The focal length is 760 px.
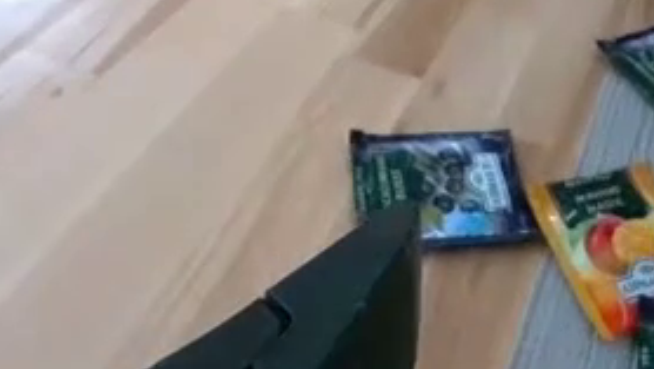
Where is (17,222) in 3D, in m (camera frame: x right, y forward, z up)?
(-0.115, 0.325, -0.013)

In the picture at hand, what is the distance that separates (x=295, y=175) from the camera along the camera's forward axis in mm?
342

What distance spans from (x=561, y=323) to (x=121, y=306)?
0.16 m

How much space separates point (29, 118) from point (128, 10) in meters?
0.09

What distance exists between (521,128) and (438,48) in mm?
70

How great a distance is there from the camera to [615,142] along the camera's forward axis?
1.160 feet

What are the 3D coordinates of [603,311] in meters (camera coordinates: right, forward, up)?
(0.108, 0.289, -0.050)

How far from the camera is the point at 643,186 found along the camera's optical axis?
0.33 meters

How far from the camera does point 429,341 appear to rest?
28.6cm

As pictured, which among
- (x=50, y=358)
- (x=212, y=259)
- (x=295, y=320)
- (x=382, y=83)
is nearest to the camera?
(x=295, y=320)

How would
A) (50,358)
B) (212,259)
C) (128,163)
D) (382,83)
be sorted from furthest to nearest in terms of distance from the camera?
(382,83)
(128,163)
(212,259)
(50,358)

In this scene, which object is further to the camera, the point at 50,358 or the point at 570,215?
the point at 570,215

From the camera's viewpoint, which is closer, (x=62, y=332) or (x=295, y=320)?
(x=295, y=320)

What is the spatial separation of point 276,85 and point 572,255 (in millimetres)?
164

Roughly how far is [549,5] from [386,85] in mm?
123

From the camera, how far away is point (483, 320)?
0.955ft

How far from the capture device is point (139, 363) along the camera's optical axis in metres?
0.28

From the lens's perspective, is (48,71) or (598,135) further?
(48,71)

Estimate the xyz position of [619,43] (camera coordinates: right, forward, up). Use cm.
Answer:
(16.3, 40.1, 7.8)

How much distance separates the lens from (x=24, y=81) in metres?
0.38

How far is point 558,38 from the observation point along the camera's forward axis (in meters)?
0.41

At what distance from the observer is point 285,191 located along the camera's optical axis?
0.34 m
